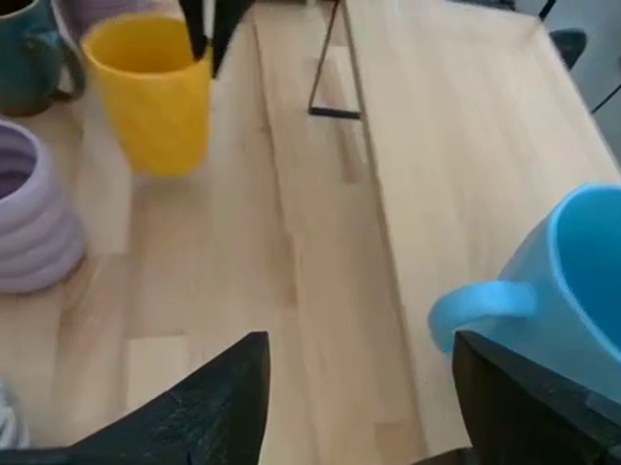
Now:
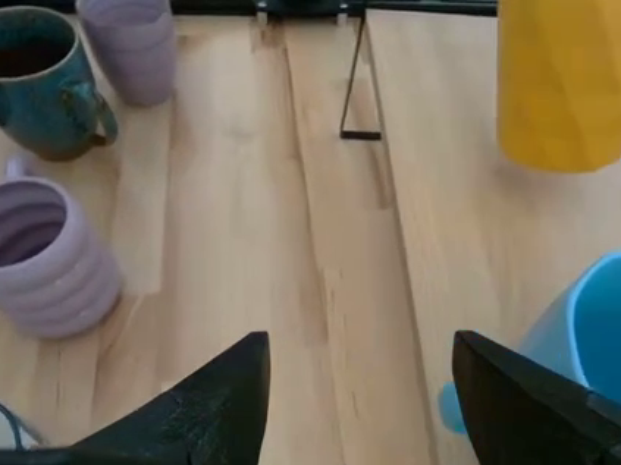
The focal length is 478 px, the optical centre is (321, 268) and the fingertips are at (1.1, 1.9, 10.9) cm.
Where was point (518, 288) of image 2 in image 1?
[487, 244]
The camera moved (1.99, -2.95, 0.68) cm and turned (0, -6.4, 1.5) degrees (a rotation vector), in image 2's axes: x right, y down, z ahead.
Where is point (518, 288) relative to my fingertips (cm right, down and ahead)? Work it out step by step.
In image 1: (487, 244)
Lens distortion: small
Corrected for the turn = (487, 244) rotated by (0, 6.4, -1.5) degrees = (549, 238)
Disparity in y = 238 - 288 = -50 px
Pixels from centre = 238 - 268 = -30 px
Depth = (focal length * move down - pixels from centre * move ahead) / disparity = (478 * (-2.95) - (-30) * 0.68) / (-50) = (-1410.1 - (-20.4)) / (-50) = -1389.7 / (-50) = 27.8 cm
Right of the camera = (x - centre x) * depth / focal length = (518 - 321) * 27.8 / 478 = 11.5 cm
Down from the camera = (y - centre y) * depth / focal length = (288 - 268) * 27.8 / 478 = 1.2 cm
Offset = (right, down, depth) - fingertips = (11.5, 1.2, 27.8) - (1.1, 1.9, 10.9) = (10.4, -0.7, 16.9) cm
Between the fingers? no
